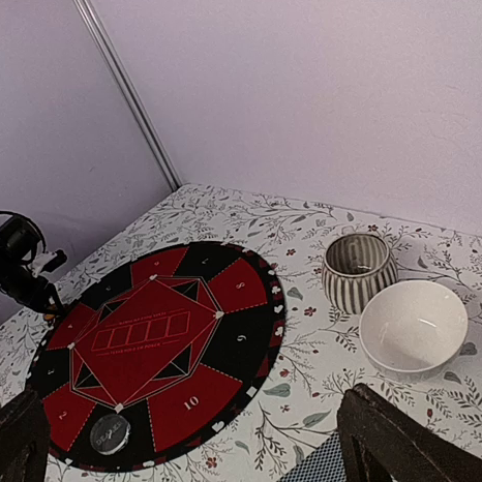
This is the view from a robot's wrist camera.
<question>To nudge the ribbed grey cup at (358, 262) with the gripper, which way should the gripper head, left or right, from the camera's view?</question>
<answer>right</answer>
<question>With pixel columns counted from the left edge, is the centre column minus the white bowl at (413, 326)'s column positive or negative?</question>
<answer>negative</answer>
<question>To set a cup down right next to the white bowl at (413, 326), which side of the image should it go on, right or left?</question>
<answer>right</answer>
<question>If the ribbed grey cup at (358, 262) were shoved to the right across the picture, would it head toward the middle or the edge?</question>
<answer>the edge</answer>
